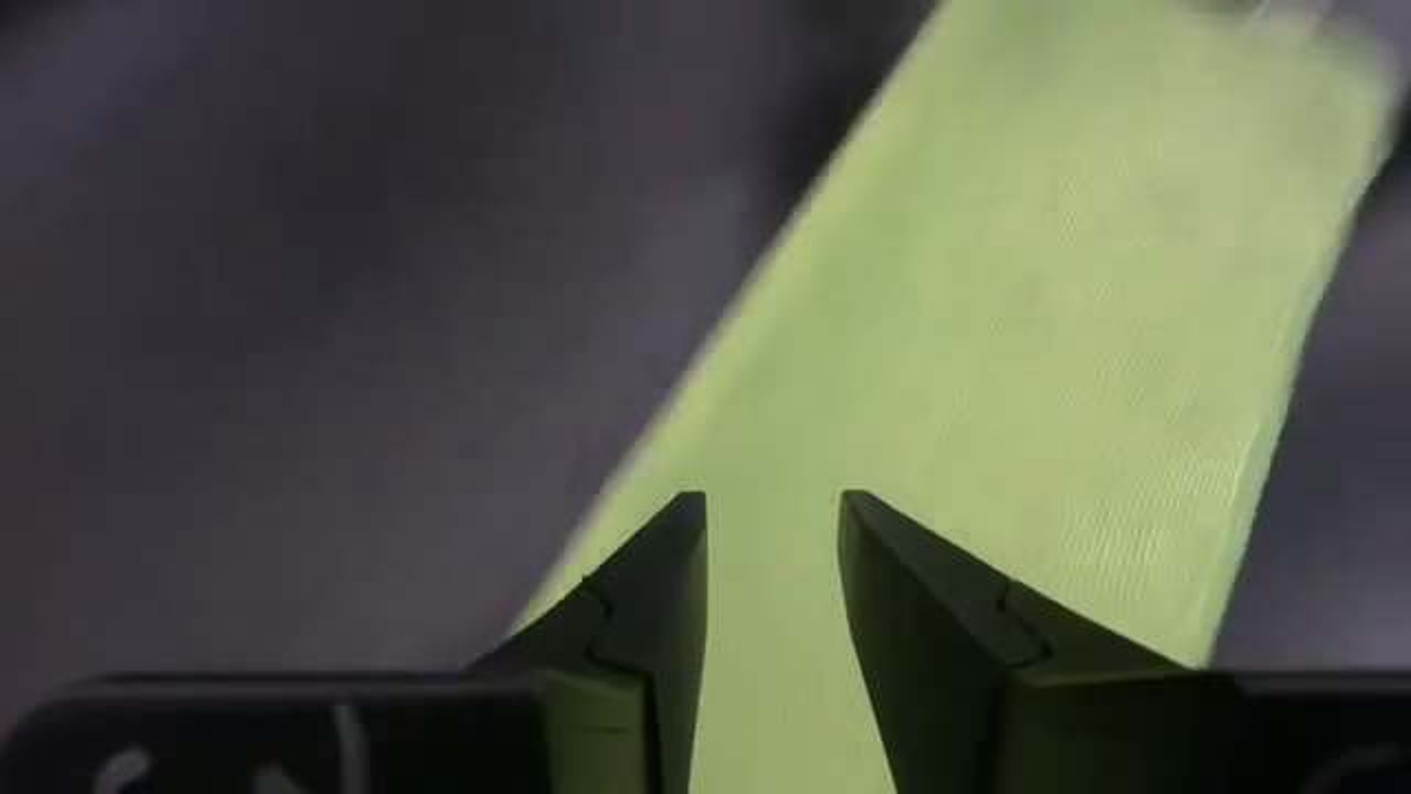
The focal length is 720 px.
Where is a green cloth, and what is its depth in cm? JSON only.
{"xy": [1002, 353], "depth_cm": 21.5}
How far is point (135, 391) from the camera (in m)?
0.175
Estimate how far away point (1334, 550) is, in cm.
21.4
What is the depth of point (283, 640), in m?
0.165
